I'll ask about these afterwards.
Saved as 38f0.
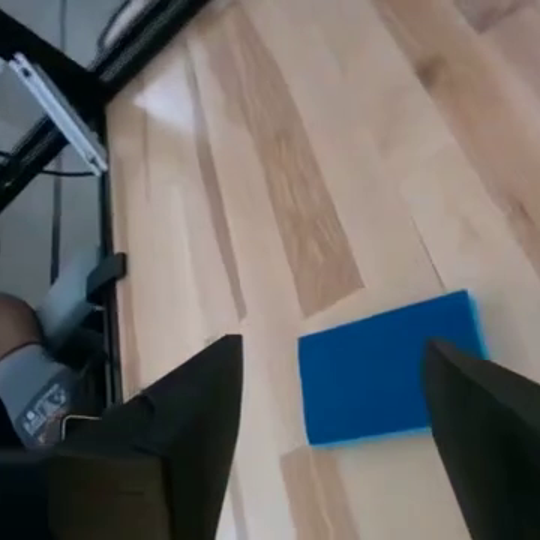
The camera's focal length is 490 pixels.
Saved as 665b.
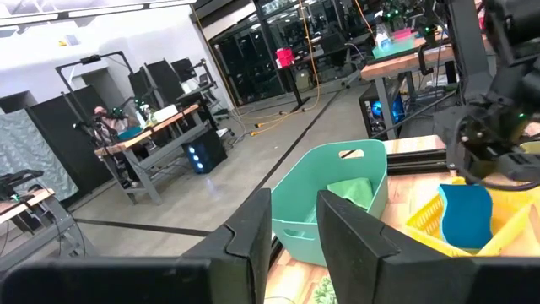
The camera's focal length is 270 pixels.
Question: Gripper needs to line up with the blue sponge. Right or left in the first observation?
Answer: right

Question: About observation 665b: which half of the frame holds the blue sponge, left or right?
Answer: right

